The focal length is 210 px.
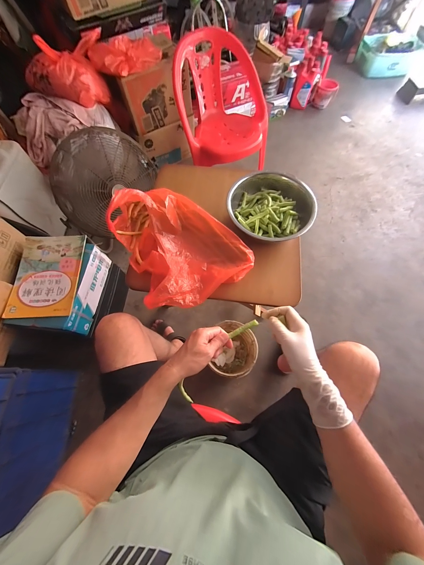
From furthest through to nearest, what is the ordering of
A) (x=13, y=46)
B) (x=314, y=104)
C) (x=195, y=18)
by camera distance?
(x=314, y=104)
(x=195, y=18)
(x=13, y=46)

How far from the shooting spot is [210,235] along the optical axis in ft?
1.855

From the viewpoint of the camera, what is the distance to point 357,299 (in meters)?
1.043

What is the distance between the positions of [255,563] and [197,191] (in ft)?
2.478

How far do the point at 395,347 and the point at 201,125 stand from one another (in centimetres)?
147.6

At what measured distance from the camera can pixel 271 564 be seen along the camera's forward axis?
18.0cm

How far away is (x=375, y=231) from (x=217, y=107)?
114.3 centimetres

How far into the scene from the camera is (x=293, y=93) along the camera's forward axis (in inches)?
65.56

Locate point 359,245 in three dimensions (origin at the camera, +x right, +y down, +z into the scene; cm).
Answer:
(83.3, -21.1, 117.5)

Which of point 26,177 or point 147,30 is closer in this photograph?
point 26,177

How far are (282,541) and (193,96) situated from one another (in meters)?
1.667

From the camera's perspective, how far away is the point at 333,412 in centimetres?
32.7

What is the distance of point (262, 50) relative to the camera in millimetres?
1435

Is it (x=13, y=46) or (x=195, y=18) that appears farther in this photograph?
(x=195, y=18)

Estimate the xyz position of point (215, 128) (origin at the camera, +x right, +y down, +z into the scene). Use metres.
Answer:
(0.020, -0.870, 1.176)

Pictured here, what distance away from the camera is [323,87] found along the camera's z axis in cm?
167.3

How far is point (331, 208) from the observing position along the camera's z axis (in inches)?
51.04

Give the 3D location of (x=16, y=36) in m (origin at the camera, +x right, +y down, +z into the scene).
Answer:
(-0.937, -1.182, 1.002)

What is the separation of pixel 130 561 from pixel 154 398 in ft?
0.637

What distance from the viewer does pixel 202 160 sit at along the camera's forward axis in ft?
3.626

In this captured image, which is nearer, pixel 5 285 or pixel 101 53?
pixel 5 285

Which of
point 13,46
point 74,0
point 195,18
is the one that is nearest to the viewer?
point 74,0

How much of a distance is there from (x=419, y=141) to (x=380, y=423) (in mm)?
2053
